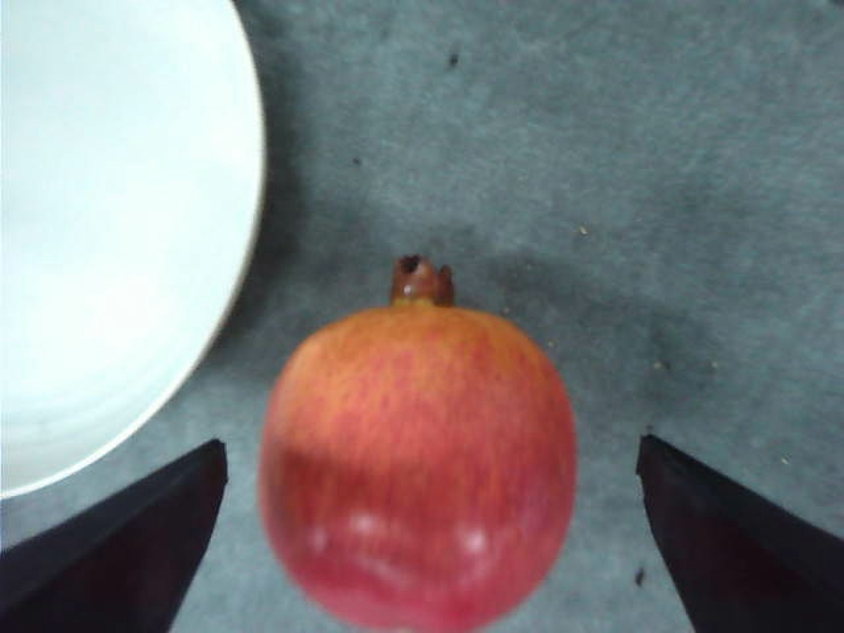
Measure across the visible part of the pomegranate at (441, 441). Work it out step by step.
True size ~ 7.1 cm
Edge pixels: (299, 584), (537, 346)
Apparent size = sqrt((537 - 299)**2 + (584 - 346)**2) = 337 px
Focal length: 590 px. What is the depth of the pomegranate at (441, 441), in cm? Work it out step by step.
Depth = focal length * true size / apparent size = 590 * 7.1 / 337 = 12.4 cm
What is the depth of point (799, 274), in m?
0.174
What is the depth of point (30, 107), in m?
0.202
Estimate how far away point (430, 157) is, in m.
0.188
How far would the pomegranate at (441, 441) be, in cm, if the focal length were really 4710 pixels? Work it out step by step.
Depth = focal length * true size / apparent size = 4710 * 7.1 / 337 = 99.2 cm
